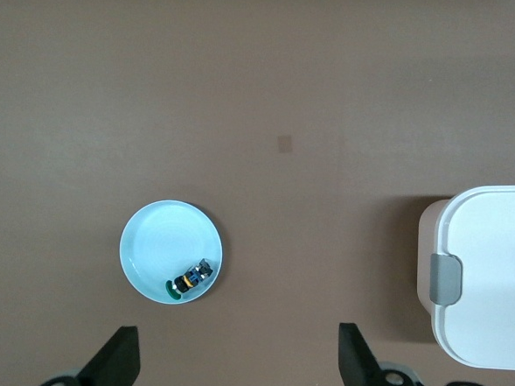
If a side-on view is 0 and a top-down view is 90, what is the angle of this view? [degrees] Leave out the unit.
85
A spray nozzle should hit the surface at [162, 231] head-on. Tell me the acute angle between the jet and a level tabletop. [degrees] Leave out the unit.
88
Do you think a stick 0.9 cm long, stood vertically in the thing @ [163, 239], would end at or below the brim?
yes
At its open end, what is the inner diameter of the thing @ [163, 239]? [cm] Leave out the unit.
17.4
